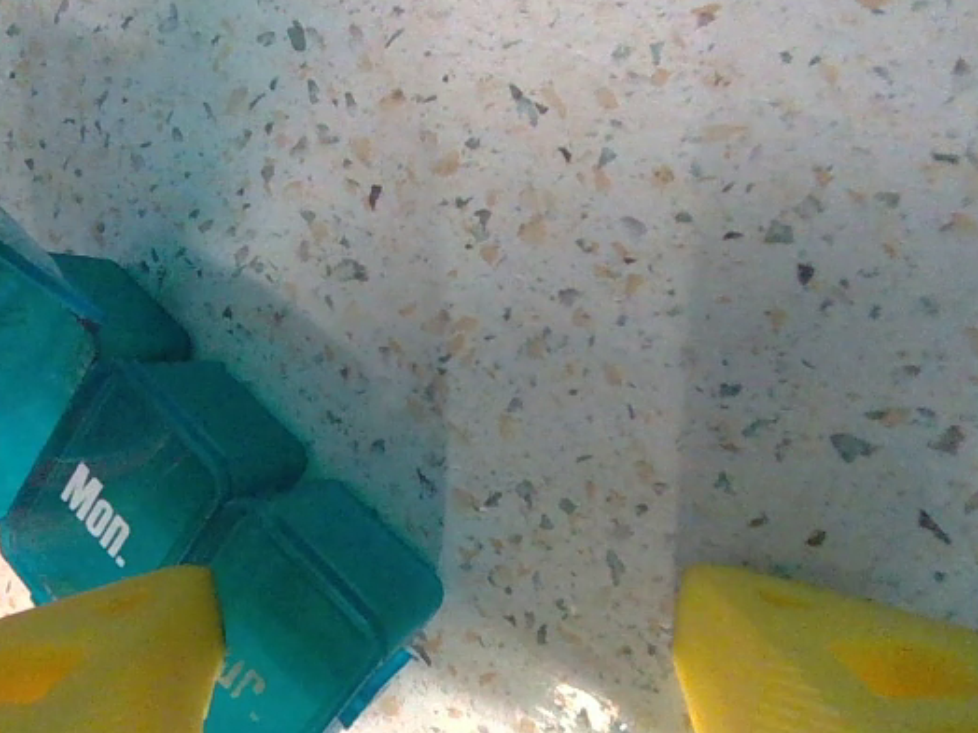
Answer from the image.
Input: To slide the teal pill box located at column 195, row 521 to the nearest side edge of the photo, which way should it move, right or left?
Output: Left.
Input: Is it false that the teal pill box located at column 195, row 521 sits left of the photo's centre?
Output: No.
